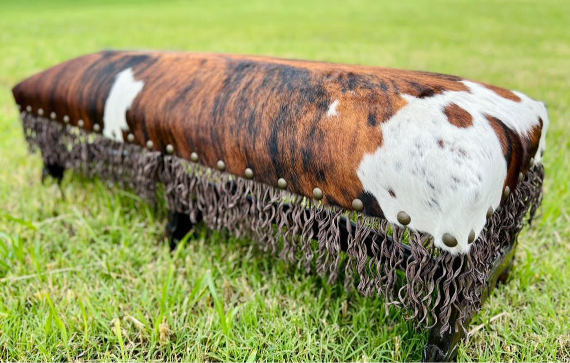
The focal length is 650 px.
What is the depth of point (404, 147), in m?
1.053
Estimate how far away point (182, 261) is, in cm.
154.7
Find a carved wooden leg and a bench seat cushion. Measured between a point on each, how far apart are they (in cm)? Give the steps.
Carved wooden leg: at (177, 227), depth ~ 157.4 cm
Bench seat cushion: at (312, 130), depth ~ 116.3 cm
Difference in the image plane ~ 36.9 cm
Depth difference = 157.4 - 116.3 = 41.1 cm
Straight-line distance = sqrt(difference in the image plane**2 + depth difference**2) = sqrt(36.9**2 + 41.1**2) = 55.2 cm
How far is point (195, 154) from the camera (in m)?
1.354
